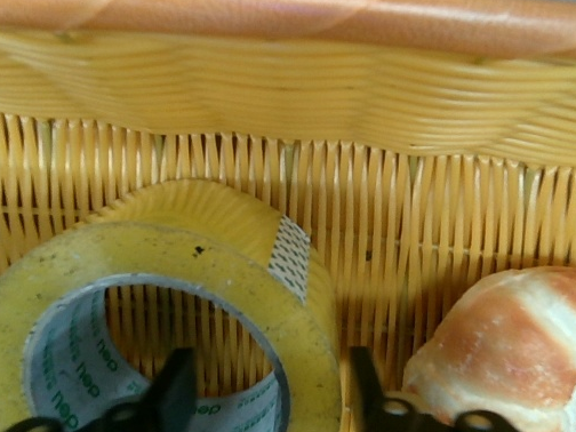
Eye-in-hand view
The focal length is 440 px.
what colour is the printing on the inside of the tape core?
The printing is green.
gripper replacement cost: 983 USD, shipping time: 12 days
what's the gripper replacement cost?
The gripper replacement cost is 983 USD.
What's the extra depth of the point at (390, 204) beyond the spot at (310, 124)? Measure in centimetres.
2.3 centimeters
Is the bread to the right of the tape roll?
Yes, it's on the right.
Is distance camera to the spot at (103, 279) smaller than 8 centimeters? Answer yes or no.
no
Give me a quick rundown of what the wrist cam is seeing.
The camera is looking into a yellow woven basket. A big roll of tape sits on the left and a browned bread roll is at the lower right. Dark, blurry gripper fingers poke in along the bottom edge.
